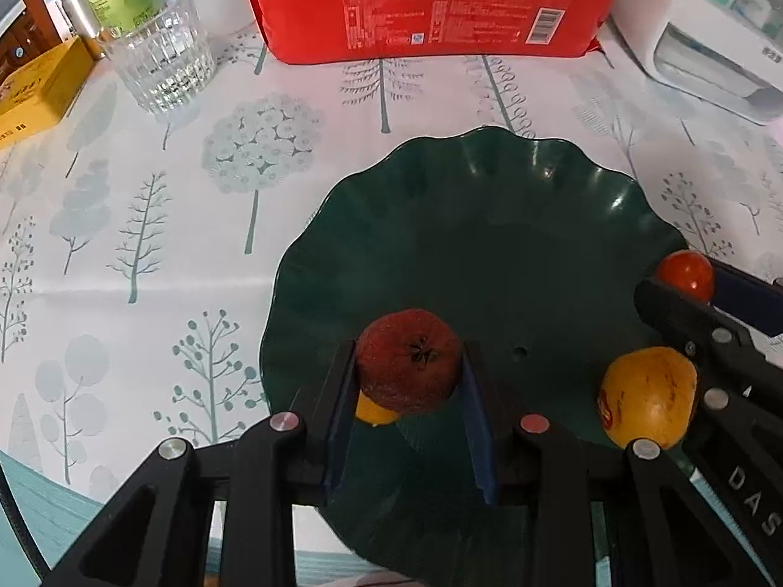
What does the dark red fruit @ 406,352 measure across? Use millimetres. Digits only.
30

